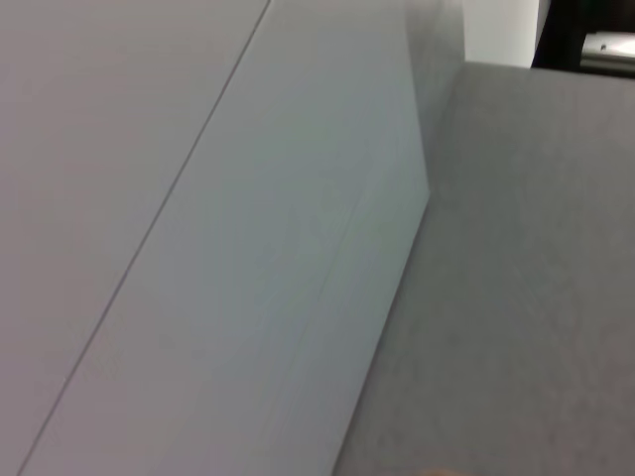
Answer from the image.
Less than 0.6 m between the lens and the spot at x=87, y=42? Yep
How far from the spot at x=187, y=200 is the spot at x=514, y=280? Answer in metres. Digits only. 0.95
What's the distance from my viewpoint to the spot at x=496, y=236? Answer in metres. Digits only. 1.33
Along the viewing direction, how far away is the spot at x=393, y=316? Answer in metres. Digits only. 1.26
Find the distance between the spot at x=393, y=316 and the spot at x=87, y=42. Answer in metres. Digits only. 1.00
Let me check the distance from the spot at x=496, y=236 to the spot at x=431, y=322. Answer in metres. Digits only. 0.26
